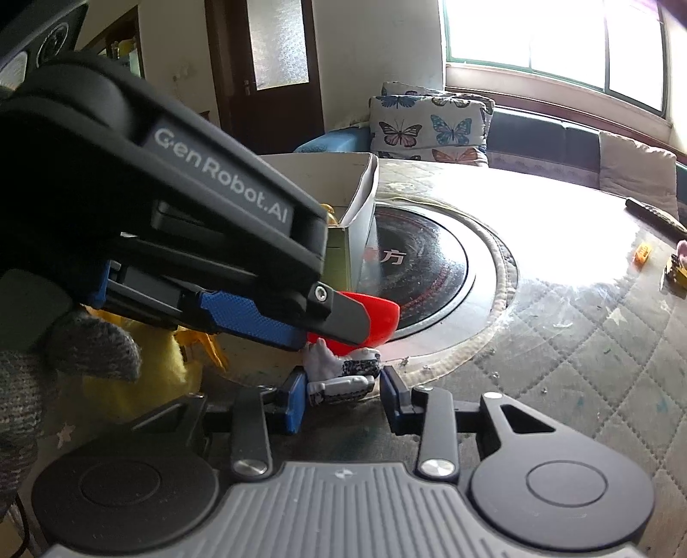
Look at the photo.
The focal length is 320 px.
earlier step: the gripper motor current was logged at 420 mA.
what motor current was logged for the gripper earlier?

it was logged at 420 mA.

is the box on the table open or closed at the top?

the box is open at the top.

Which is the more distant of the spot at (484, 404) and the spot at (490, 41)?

The spot at (490, 41) is farther.

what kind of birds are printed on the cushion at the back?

those aren't birds, the cushion has butterflies on it.

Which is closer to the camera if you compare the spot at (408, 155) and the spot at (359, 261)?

the spot at (359, 261)

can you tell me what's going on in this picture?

black grippers are working over a table with a grey quilted cover, with small items and a box on it and a blue sofa by a window behind.

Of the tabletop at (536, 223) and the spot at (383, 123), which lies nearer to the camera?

That would be the tabletop at (536, 223).

